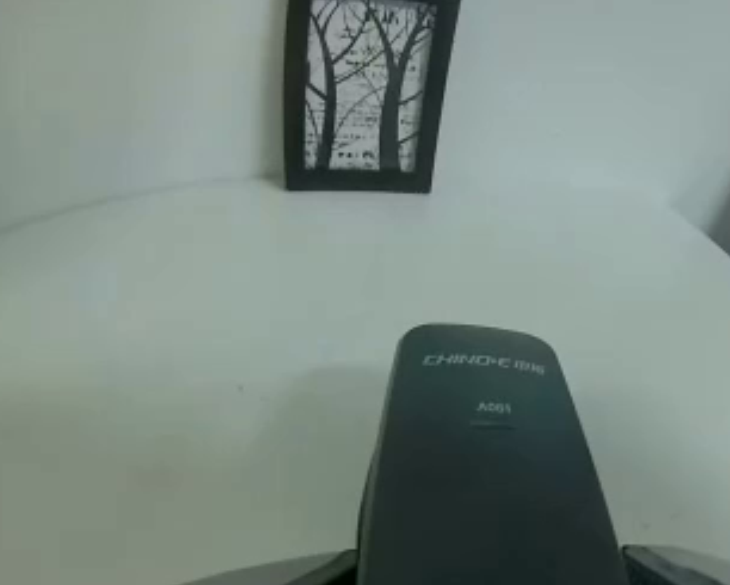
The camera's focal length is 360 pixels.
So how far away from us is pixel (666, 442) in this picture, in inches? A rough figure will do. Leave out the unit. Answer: 5
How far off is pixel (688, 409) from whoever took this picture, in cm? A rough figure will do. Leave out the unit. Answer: 14
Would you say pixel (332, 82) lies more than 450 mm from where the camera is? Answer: No.
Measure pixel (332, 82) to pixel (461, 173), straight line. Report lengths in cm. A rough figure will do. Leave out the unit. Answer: 14
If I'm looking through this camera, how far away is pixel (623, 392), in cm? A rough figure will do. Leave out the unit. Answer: 15
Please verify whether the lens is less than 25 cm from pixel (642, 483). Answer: Yes.
